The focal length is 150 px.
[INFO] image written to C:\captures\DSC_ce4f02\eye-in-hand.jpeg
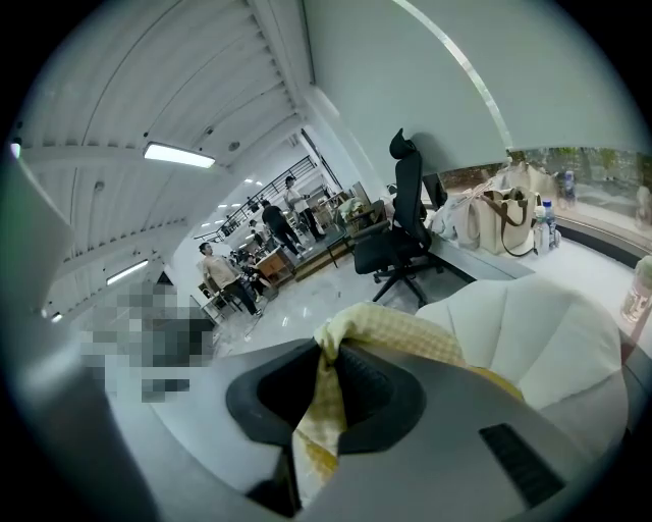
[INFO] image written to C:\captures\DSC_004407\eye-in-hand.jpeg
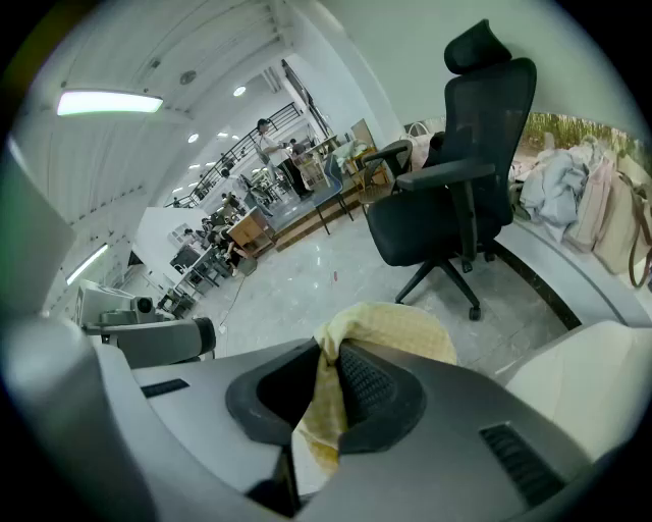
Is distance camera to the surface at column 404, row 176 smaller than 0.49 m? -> Yes
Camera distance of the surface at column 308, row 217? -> About 2.481 m
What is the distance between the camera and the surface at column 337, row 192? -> About 1.653 m
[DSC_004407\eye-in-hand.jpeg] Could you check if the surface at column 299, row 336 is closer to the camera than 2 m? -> Yes
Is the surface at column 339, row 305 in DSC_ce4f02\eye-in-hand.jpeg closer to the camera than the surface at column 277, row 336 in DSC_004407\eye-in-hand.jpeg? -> No
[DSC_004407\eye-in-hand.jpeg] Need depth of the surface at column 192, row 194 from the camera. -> About 3.103 m
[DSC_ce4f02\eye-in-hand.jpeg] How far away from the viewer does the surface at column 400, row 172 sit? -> About 1.032 m
